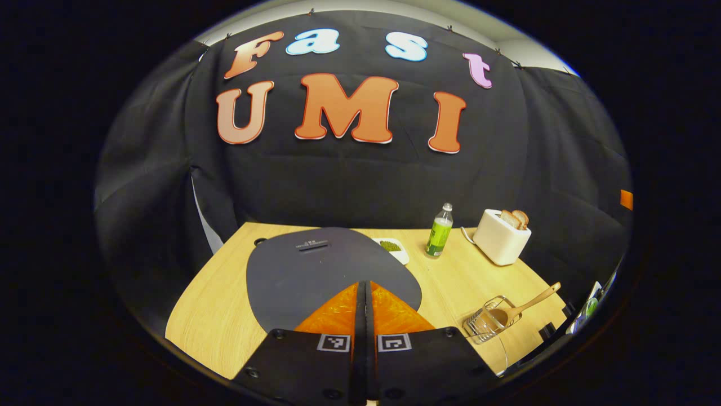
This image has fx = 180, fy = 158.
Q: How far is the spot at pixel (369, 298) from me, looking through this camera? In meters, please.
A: 0.122
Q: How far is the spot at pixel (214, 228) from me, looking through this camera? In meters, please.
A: 0.839
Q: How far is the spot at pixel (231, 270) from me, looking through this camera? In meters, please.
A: 0.415
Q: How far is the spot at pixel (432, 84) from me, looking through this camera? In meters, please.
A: 0.532
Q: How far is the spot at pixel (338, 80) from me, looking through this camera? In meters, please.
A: 0.520
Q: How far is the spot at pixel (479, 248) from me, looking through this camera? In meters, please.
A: 0.607
